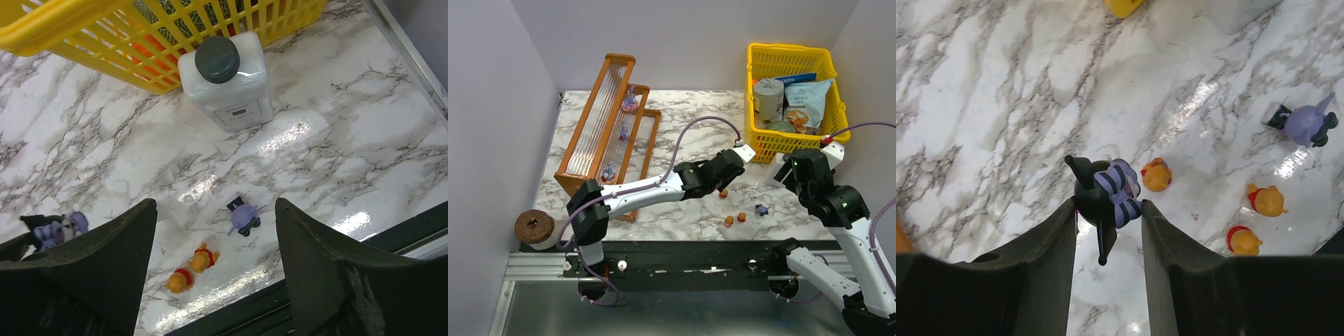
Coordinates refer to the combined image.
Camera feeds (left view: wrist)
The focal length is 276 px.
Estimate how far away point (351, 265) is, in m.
0.061
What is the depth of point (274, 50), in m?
0.390
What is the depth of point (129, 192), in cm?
42.2
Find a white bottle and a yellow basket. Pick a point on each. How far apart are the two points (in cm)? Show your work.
White bottle: pixel (225, 80), depth ≈ 22.7 cm
Yellow basket: pixel (83, 31), depth ≈ 21.3 cm
Offset across the image ≈ 11.7 cm
Depth offset = 22.7 − 21.3 = 1.4 cm
Straight-line distance = √(offset across the image² + depth offset²) = √(11.7² + 1.4²) = 11.8 cm
